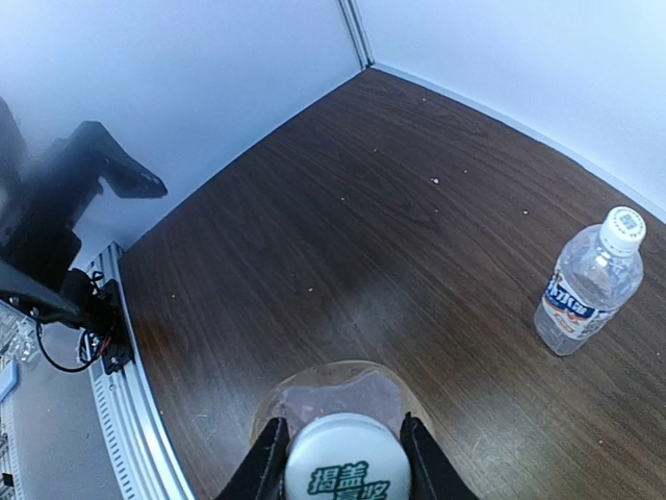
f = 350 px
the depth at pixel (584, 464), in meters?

0.247 m.

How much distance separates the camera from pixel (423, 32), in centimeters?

55.6 cm.

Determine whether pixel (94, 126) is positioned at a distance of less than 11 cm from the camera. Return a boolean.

False

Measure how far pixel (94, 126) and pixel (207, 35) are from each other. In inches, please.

18.5 in.

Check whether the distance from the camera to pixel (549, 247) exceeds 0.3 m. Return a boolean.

True

